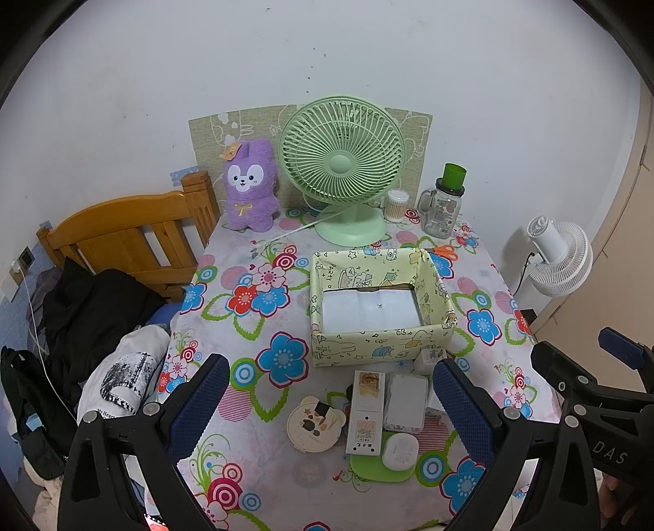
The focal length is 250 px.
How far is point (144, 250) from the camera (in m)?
0.70
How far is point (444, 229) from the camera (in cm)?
57.4
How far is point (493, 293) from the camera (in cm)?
48.2
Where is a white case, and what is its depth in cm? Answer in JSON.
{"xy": [366, 413], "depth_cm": 30.4}
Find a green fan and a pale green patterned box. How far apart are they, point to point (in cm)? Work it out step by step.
Green fan: at (341, 146), depth ≈ 35.9 cm
Pale green patterned box: at (337, 270), depth ≈ 42.5 cm
Difference across the image ≈ 19.7 cm
Depth difference = 42.5 − 35.9 = 6.6 cm
Total distance = √(difference across the image² + depth difference²) = √(19.7² + 6.6²) = 20.8 cm
